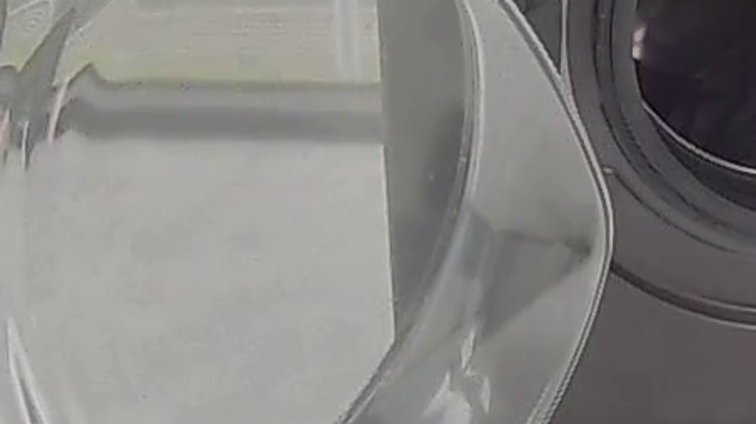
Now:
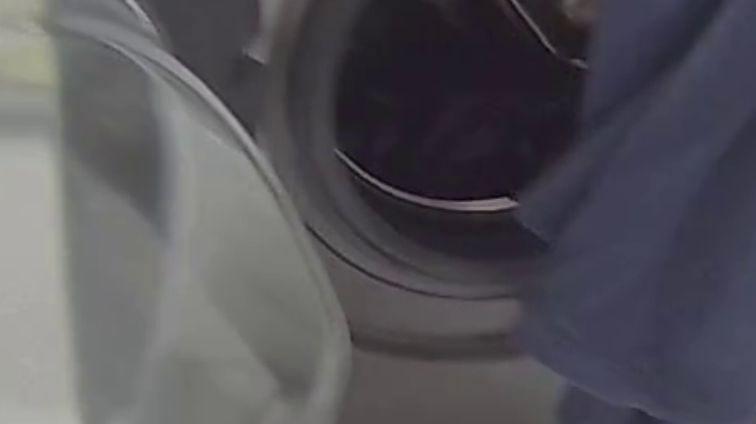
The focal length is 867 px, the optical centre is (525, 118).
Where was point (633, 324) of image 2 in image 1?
moved
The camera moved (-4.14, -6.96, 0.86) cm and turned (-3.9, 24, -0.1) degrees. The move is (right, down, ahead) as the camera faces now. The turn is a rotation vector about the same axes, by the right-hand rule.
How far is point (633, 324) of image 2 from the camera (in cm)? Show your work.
Same point in image 1: it moved, so can't triangulate
Estimated depth: about 44.3 cm
